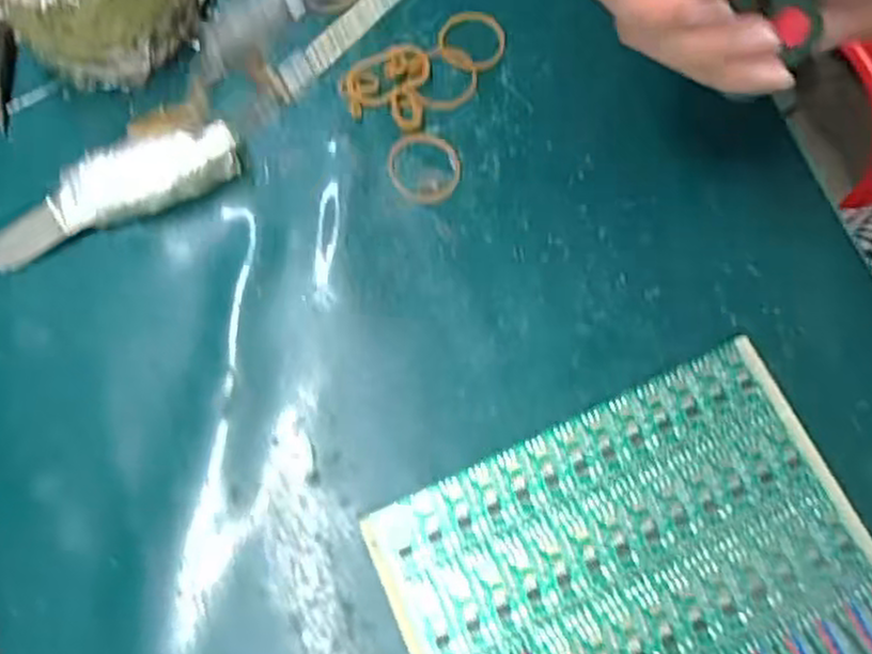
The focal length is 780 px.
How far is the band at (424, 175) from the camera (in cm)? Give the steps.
Edges: (387, 169), (462, 169)
True size ≈ 3.3 cm
Size in pixels = 462 - 387 = 75 px
Depth = focal length · true size / size in pixels = 780 · 3.3 / 75 = 34.3 cm
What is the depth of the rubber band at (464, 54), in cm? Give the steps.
Edges: (436, 44), (506, 44)
True size ≈ 3.3 cm
Size in pixels = 506 - 436 = 70 px
Depth = focal length · true size / size in pixels = 780 · 3.3 / 70 = 36.8 cm
